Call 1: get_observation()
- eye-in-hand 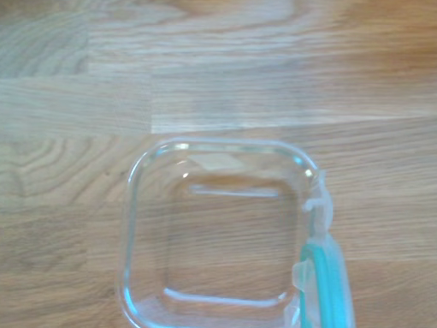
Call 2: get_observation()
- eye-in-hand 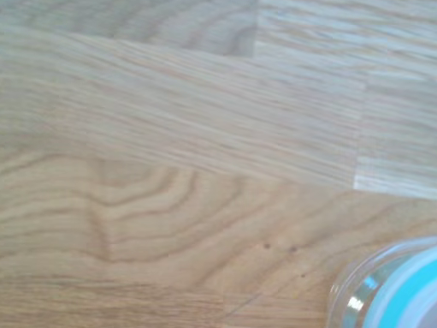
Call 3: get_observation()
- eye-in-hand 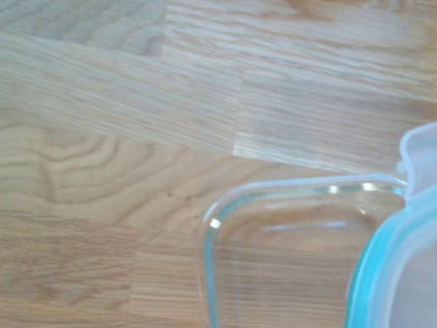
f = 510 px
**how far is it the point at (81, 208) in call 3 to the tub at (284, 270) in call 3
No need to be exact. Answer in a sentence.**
The distance of the point at (81, 208) in call 3 from the tub at (284, 270) in call 3 is about 5 inches.

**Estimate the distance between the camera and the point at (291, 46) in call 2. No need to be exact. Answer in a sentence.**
Relative to the camera, the point at (291, 46) in call 2 sits at a depth of 9 inches.

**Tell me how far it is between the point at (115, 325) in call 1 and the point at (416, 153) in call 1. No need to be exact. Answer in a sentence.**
The real-world distance between the point at (115, 325) in call 1 and the point at (416, 153) in call 1 is approximately 10 inches.

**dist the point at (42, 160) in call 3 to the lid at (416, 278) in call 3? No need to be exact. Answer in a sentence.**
The straight-line distance between the point at (42, 160) in call 3 and the lid at (416, 278) in call 3 is 9 inches.

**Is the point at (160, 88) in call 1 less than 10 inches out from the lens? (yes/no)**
no

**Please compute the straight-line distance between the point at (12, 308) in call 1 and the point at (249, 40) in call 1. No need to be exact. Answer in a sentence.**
Going straight from the point at (12, 308) in call 1 to the point at (249, 40) in call 1 covers 11 inches.

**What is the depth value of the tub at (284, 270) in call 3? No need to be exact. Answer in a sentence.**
The tub at (284, 270) in call 3 sits 12 inches from the camera.

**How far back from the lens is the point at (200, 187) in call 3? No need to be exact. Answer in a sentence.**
The range from the camera to the point at (200, 187) in call 3 is 12 inches.

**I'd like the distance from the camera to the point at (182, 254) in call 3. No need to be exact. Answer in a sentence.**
The point at (182, 254) in call 3 is at a depth of 12 inches.

